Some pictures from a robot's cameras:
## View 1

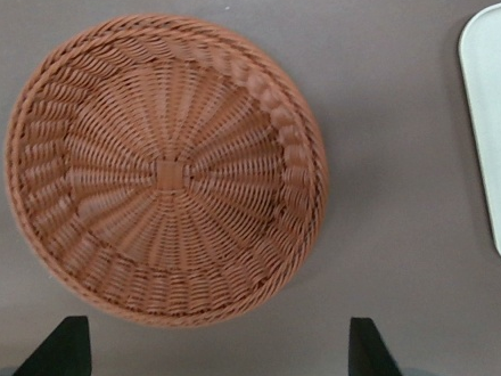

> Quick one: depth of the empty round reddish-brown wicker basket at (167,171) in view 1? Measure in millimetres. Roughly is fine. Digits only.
432
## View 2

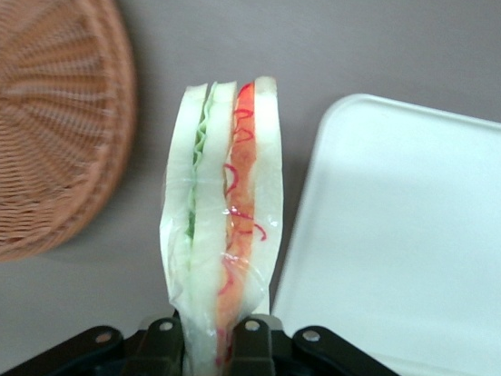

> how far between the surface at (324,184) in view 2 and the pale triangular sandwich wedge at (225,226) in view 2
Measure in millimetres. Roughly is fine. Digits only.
209
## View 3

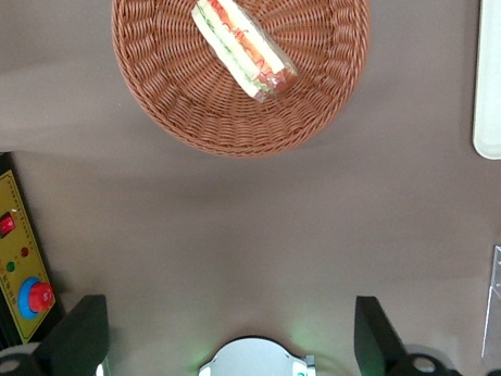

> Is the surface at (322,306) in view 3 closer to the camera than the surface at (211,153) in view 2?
No
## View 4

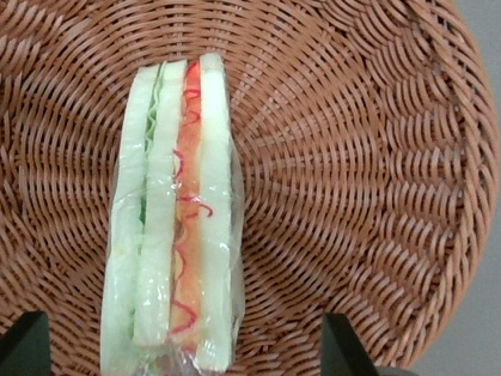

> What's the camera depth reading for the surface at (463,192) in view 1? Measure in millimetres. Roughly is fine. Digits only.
445
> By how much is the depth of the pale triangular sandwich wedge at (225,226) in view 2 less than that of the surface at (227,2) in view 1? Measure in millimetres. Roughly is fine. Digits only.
275
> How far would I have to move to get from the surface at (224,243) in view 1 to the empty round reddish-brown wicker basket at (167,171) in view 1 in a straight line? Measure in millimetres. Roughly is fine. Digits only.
94
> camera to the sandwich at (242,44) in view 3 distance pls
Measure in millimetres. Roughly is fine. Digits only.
432
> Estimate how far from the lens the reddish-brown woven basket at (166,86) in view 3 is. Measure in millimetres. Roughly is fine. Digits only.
532
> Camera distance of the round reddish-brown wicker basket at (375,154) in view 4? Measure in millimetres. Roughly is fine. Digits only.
262
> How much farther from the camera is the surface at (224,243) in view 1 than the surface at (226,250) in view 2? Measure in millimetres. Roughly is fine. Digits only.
333
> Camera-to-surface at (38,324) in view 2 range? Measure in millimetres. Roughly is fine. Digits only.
376
